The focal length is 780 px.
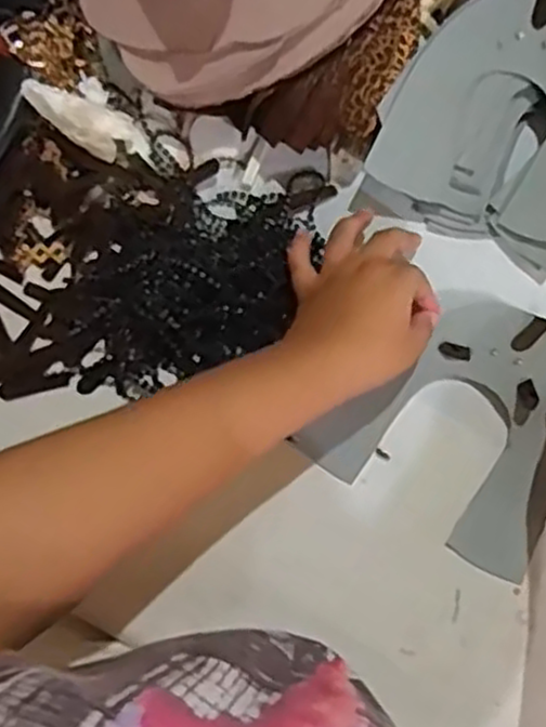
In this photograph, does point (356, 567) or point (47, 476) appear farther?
point (356, 567)

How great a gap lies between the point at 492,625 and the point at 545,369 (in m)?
0.162

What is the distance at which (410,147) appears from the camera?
20.05 inches

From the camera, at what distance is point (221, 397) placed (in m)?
0.388

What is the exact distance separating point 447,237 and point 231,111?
165 mm

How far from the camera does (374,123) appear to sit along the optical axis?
501mm

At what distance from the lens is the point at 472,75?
0.517 metres

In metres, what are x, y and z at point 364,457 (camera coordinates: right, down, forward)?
(0.058, 0.060, 0.493)

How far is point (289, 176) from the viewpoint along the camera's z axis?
0.548 m

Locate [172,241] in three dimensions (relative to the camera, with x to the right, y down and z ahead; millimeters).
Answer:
(-64, -78, 516)

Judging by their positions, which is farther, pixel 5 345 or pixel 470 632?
pixel 5 345

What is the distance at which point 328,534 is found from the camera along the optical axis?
480 millimetres

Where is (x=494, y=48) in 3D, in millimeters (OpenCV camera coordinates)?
(149, -212, 519)

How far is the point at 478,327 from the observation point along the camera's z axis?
50.9cm

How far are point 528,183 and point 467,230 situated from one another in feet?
0.166

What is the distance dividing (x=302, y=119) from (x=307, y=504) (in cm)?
24.4

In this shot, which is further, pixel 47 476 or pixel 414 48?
pixel 414 48

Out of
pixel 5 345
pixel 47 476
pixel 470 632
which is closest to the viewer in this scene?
pixel 47 476

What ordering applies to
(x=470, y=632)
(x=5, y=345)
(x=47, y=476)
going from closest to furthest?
(x=47, y=476) < (x=470, y=632) < (x=5, y=345)

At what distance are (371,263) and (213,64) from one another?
0.532 feet

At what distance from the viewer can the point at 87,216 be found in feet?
1.772

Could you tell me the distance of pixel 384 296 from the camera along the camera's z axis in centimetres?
44.5

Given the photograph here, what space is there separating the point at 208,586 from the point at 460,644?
0.156 metres
